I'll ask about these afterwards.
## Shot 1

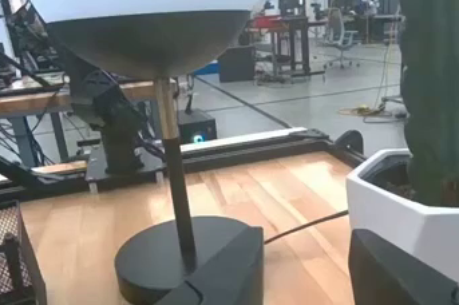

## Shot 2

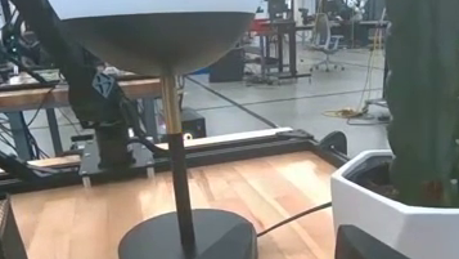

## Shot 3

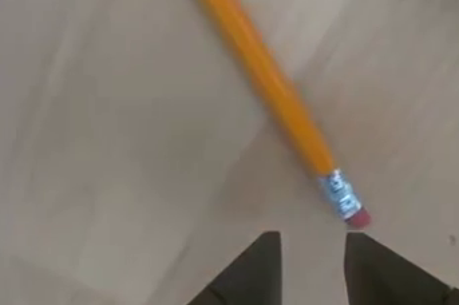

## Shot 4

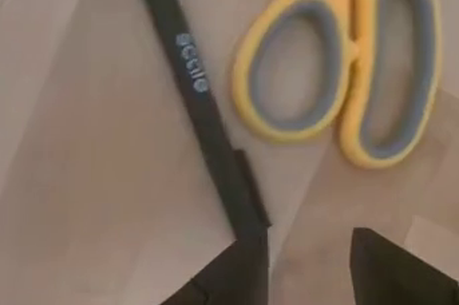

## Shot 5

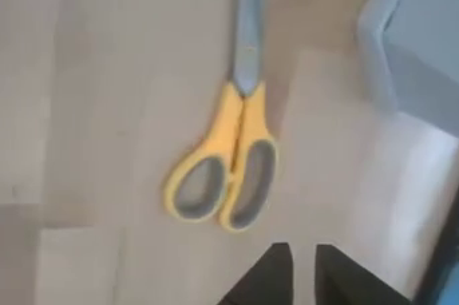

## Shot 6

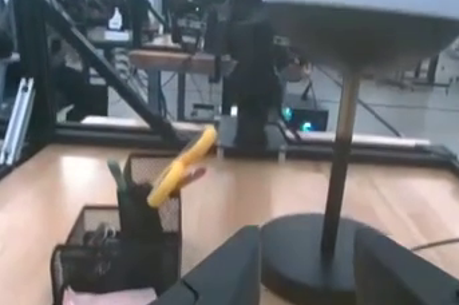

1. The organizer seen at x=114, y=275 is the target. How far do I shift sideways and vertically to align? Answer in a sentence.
Correction is 138 mm left and 137 mm down.
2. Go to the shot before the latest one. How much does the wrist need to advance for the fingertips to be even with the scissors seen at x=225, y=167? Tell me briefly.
Approximately 169 mm.
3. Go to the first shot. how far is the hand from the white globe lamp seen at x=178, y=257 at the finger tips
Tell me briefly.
approx 355 mm
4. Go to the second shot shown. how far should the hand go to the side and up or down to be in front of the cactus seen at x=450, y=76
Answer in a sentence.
The move is 110 mm right and 28 mm up.
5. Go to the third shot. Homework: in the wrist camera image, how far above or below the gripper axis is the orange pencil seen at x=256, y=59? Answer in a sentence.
Move 48 mm up.
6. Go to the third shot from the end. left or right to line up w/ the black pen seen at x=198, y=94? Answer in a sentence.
Pretty sure it's left.
